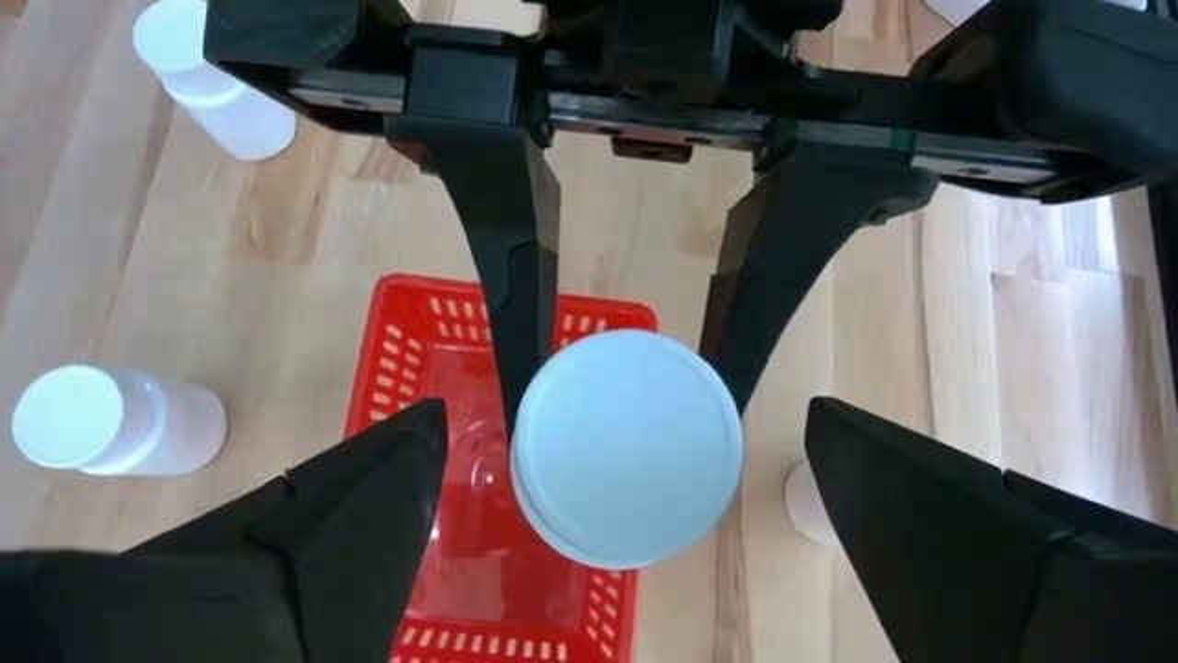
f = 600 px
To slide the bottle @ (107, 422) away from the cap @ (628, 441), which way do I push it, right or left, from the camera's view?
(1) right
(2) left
(2) left
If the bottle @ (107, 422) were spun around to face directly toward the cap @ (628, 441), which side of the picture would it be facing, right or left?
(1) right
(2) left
(1) right
